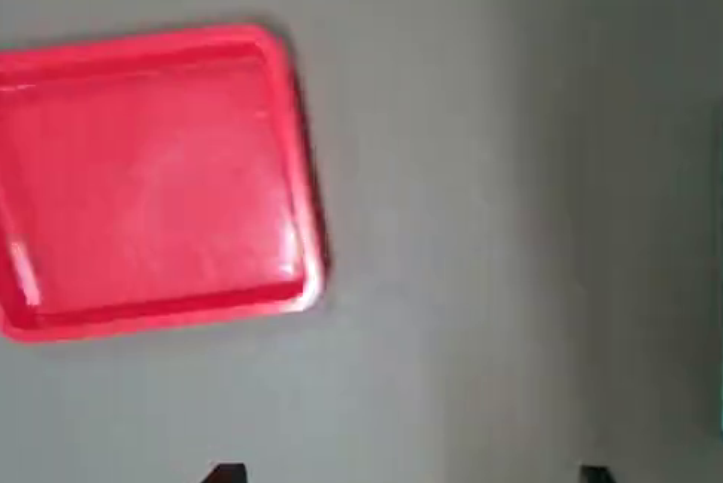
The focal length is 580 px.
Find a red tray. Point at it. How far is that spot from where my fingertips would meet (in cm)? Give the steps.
Where the fingertips would meet: pixel (417, 476), depth ≈ 15.6 cm
Red tray: pixel (141, 177), depth ≈ 55.2 cm
Forward = object depth − fingertip depth = 55.2 − 15.6 = 39.6 cm
Right of the fingertips ≈ -28.7 cm
Down from the fingertips ≈ -15.8 cm
Straight-line distance = √(forward² + right² + down²) = √(39.6² + (-28.7)² + (-15.8)²) = 51.4 cm
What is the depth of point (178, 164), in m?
0.550
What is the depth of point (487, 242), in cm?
57.2
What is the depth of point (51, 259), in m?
0.570
